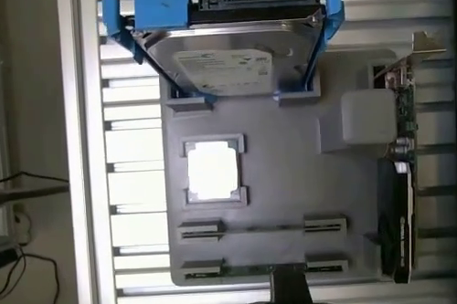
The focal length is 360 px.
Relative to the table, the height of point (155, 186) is 0cm.
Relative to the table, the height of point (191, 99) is 4cm.
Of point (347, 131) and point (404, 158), point (404, 158) is lower.
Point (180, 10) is 16cm above the table.
